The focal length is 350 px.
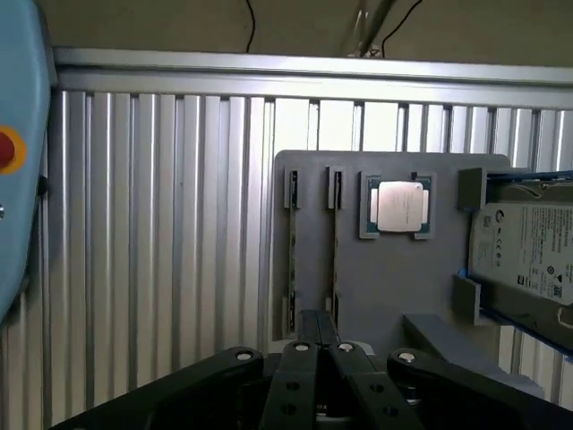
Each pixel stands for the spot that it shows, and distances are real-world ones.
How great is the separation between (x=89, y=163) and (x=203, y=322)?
178 mm

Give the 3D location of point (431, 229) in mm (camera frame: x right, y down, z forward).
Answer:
(124, 9, 300)

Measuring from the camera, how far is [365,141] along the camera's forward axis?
1.032 ft

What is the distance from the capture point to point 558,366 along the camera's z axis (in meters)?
0.329

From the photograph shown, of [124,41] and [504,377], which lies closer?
[504,377]

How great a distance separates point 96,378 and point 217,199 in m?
0.202

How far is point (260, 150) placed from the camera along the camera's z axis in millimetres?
317

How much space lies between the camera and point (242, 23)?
3.805 ft

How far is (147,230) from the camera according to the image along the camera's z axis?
32.0 centimetres

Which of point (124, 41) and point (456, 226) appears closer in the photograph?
point (456, 226)

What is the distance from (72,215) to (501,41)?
1.385 meters

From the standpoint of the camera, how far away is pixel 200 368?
95 millimetres

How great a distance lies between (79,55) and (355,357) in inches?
13.44

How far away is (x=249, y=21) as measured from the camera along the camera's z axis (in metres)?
1.159

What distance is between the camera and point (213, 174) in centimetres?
31.8

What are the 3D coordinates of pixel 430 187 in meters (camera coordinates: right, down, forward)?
(0.123, -0.027, 0.299)

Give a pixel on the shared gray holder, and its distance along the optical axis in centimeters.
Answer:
(380, 290), 31.3 centimeters

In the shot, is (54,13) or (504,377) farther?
(54,13)
